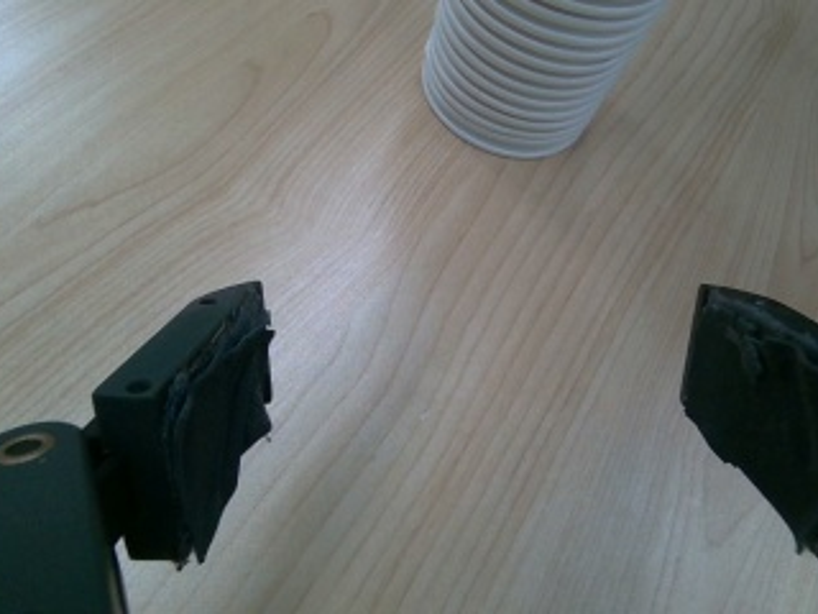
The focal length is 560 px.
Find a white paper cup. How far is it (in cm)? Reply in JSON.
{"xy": [525, 57], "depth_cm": 17.7}
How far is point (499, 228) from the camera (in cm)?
20.2
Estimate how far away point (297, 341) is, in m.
0.170
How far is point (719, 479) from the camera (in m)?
0.177
